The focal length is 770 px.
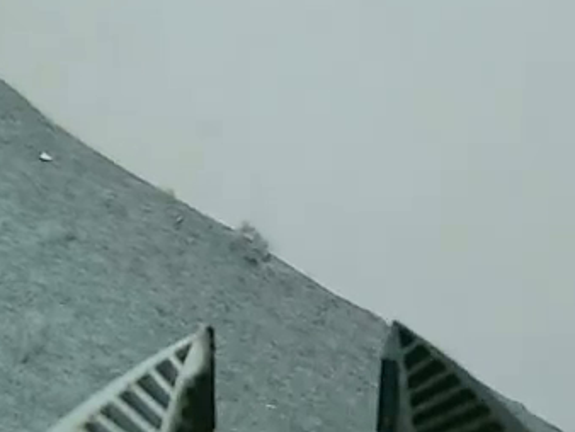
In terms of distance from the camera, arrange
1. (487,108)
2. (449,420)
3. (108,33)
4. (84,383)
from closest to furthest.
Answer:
(449,420) → (84,383) → (487,108) → (108,33)

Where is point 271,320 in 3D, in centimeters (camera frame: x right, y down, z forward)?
(-1.0, 6.4, 46.9)

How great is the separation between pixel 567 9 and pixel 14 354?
13.46 inches

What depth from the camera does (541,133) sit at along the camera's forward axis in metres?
0.450

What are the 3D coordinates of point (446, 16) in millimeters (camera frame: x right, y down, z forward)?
(94, -118, 454)

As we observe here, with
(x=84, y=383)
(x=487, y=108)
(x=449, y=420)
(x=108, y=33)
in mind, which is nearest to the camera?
(x=449, y=420)

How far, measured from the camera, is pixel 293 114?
0.509 metres

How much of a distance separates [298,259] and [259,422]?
171 millimetres

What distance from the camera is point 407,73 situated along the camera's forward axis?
472 millimetres

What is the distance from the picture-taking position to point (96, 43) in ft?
1.815

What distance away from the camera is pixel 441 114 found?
0.470 m

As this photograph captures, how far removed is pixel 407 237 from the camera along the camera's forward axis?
50.1 centimetres

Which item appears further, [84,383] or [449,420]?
[84,383]

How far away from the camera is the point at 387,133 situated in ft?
1.597

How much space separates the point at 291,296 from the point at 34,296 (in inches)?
6.62

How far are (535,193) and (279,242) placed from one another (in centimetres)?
17.6

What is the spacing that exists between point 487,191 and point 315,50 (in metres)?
0.140

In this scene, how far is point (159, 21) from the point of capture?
0.529m

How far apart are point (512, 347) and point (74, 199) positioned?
0.990ft

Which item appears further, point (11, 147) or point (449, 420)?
point (11, 147)

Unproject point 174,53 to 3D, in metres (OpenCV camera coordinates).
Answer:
(-0.078, -0.112, 0.531)

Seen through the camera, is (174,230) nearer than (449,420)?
No

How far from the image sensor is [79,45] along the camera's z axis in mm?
560
